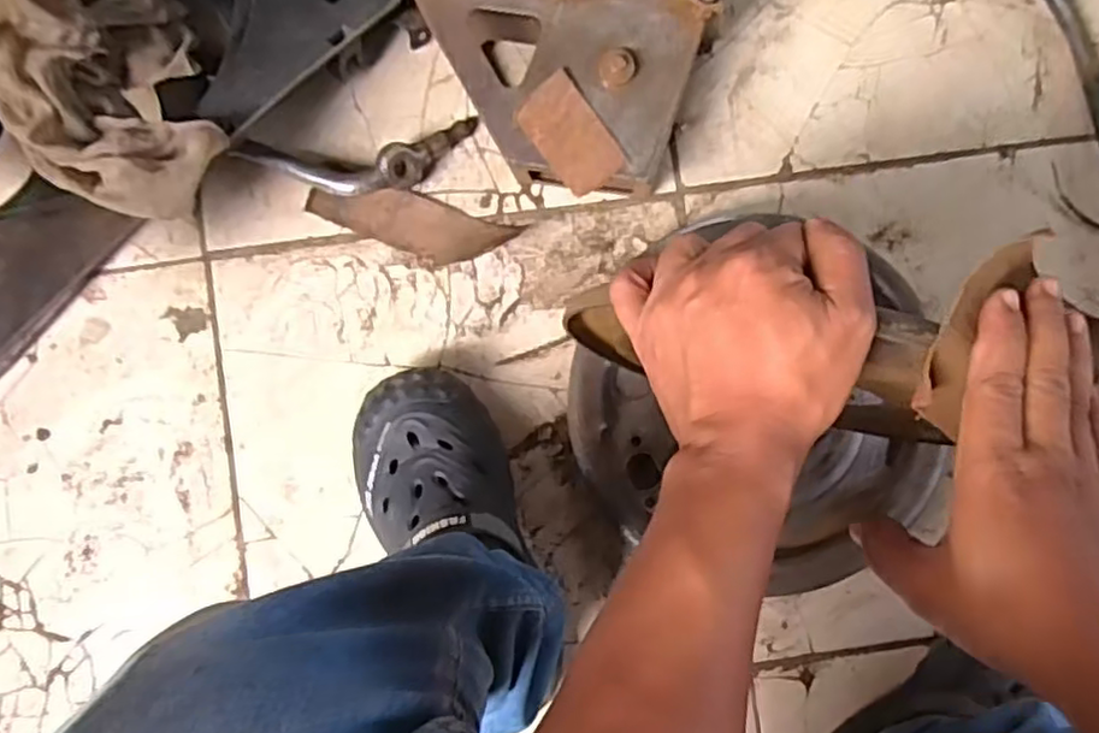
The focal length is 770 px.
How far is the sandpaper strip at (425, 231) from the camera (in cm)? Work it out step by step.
Edges: (309, 190), (489, 252)
Physical span ≈ 16.1 cm
Span in the image = sqrt((489 - 309)^2 + (252 - 190)^2) = 190 px
Distance = focal length * physical span / span in the image = 770 * 16.1 / 190 = 65.2 cm
